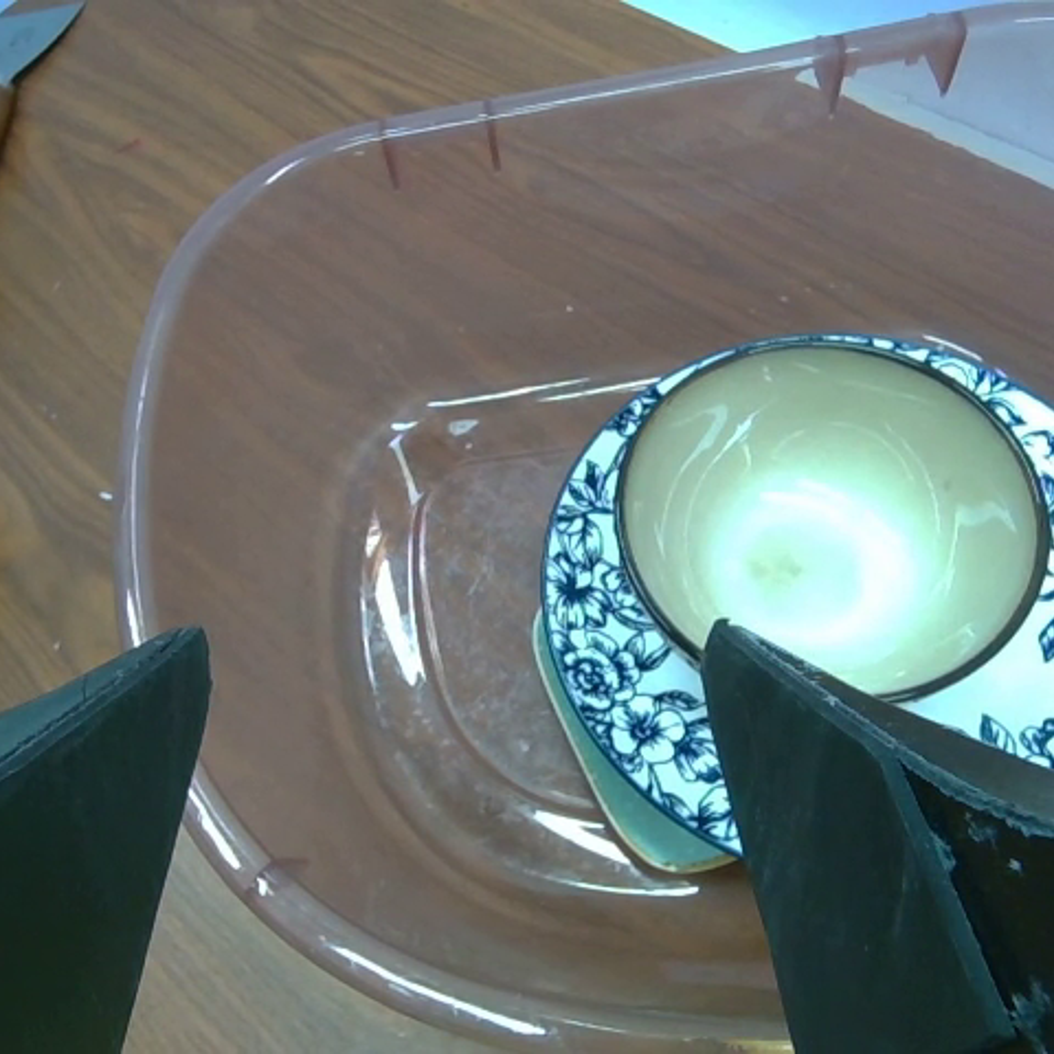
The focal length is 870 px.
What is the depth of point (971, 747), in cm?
9.1
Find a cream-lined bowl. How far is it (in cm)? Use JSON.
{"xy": [822, 495], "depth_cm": 31.7}
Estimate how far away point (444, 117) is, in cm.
33.6
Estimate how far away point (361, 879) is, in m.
0.378
